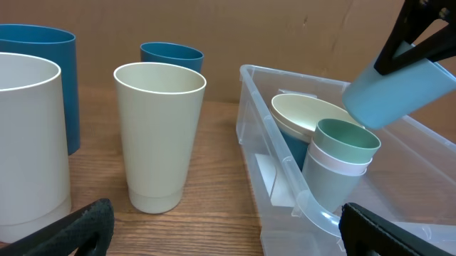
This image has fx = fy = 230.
If this photo were printed on thin paper and viewed from the printed side, on which side would the cream tumbler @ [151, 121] be: left or right? Format: JSON
Answer:
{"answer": "left"}
In which direction, leftward or rightward from the camera, would a sideways sweep of the cream tumbler bring it into contact with the blue cup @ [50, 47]? Format: JSON
Answer:
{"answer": "leftward"}
Pulling the blue cup to centre it in the picture: is the trailing edge its right or left side? Format: JSON
Answer:
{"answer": "left"}
